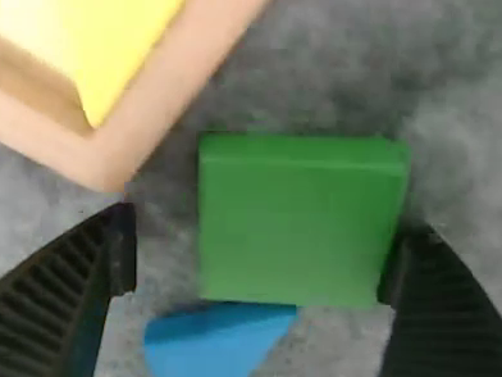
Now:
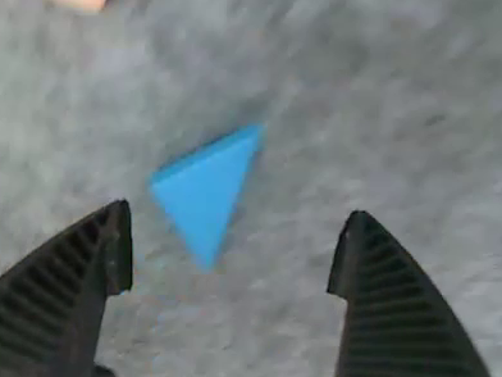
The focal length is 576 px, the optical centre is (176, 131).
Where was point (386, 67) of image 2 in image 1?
[483, 260]
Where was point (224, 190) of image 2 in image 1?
[235, 370]
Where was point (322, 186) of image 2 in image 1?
[360, 369]
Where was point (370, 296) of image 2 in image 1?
on the gripper
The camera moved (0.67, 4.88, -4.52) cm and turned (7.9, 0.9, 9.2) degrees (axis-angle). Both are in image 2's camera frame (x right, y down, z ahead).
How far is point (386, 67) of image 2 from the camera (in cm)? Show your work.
Same point in image 1: (483, 260)
Lens distortion: small
With the camera's turn undone = (483, 260) rotated by (-7.9, -0.9, -9.2) degrees = (506, 292)
Shift in y = 292 − 67 = 225 px
Pixels from centre = 292 − 131 = 161 px
Depth = (focal length × move down − pixels from centre × move ahead) / shift = (576 × 4.88 − 161 × (-4.52)) / 225 = (2810.88 − (-727.72)) / 225 = 3538.6 / 225 = 15.7 cm
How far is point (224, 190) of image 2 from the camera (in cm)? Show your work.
Same point in image 1: (235, 370)
Lens distortion: small
With the camera's turn undone = (235, 370) rotated by (-7.9, -0.9, -9.2) degrees = (276, 455)
Shift in y = 455 − 190 = 265 px
Pixels from centre = 455 − 131 = 324 px
Depth = (focal length × move down − pixels from centre × move ahead) / shift = (576 × 4.88 − 324 × (-4.52)) / 265 = (2810.88 − (-1464.48)) / 265 = 4275.36 / 265 = 16.1 cm
